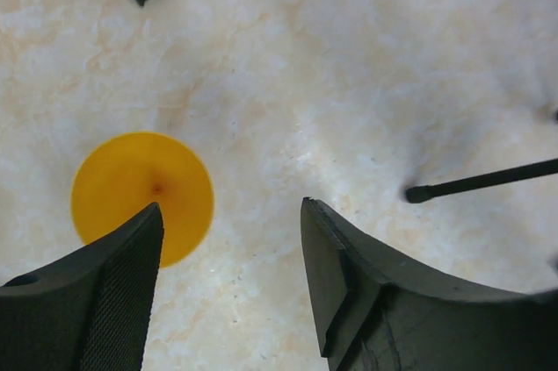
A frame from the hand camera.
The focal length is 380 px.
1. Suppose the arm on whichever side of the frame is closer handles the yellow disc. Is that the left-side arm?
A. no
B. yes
B
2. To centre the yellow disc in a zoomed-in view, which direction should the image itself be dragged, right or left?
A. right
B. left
A
